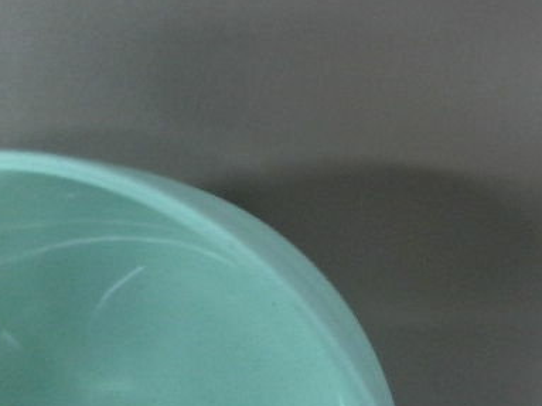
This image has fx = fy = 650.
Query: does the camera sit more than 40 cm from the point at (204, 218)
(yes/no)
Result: No.
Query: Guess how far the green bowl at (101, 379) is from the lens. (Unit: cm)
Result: Around 19.4 cm.
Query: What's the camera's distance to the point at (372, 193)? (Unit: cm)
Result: About 19.5 cm from the camera.
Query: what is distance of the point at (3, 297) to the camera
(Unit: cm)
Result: About 18.7 cm from the camera.
